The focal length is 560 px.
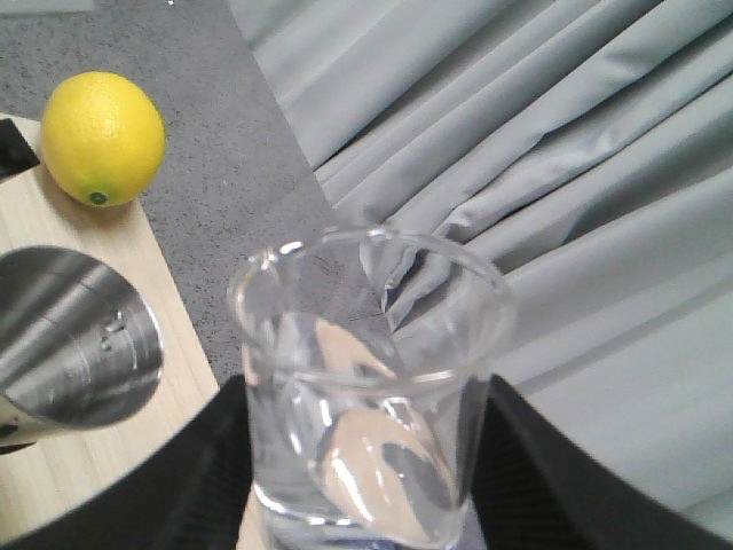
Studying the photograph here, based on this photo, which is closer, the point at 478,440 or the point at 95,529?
the point at 95,529

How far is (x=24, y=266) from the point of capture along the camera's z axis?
0.431ft

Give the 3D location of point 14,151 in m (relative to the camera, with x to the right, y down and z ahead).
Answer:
(-0.122, -0.038, 0.193)

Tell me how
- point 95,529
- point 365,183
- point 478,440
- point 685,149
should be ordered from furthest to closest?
point 365,183
point 685,149
point 478,440
point 95,529

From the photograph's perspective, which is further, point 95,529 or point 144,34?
point 144,34

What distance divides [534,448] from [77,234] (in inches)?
11.85

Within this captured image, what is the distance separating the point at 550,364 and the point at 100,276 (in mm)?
547

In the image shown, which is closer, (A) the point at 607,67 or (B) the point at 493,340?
(B) the point at 493,340

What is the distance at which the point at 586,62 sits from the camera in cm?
55.3

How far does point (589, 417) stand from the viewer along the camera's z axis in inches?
23.42

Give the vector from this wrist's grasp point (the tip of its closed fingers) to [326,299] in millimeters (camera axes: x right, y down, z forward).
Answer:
(-10, -24, 5)

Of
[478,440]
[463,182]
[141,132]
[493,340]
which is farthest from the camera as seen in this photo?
[463,182]

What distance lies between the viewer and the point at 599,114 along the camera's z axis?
0.567 metres

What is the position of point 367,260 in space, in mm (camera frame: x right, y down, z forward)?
(-1, -1, 139)

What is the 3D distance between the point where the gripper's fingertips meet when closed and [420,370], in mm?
16

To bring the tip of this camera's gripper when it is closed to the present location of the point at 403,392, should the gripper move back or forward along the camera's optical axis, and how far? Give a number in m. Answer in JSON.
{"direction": "back", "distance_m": 0.024}

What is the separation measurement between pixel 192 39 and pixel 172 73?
0.101 meters

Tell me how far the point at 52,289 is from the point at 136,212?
0.806 feet

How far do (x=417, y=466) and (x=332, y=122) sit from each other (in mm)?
640

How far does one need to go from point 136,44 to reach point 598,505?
55.8 centimetres

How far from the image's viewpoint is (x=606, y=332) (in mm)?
590

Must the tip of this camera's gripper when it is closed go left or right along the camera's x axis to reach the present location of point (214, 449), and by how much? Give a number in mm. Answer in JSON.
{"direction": "left", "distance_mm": 24}

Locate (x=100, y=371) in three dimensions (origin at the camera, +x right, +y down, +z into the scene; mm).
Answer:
(-70, 28, 146)

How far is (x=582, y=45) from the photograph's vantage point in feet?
1.828

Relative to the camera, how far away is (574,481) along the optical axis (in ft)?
0.248

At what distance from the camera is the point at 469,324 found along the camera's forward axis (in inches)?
5.34

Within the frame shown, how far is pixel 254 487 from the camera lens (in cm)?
11.0
